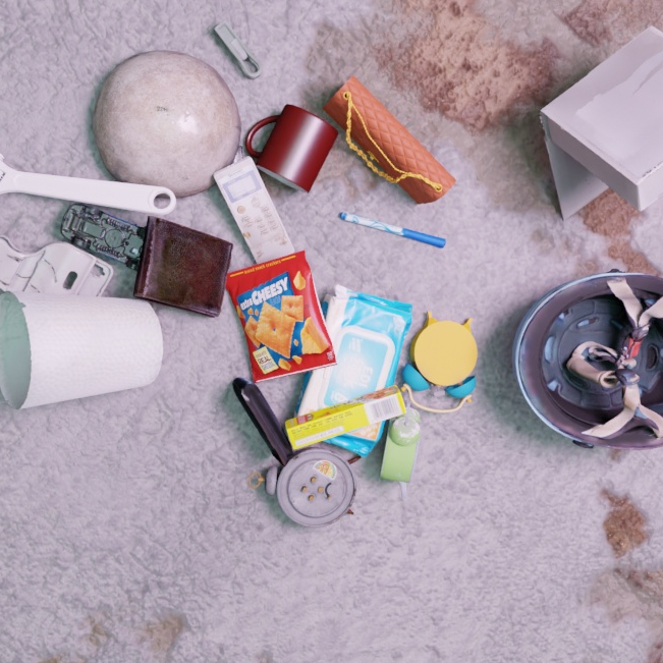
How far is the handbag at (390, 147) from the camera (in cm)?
113.6
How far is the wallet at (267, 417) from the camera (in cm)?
117.5
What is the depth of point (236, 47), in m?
1.12
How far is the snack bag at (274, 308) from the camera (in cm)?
116.2
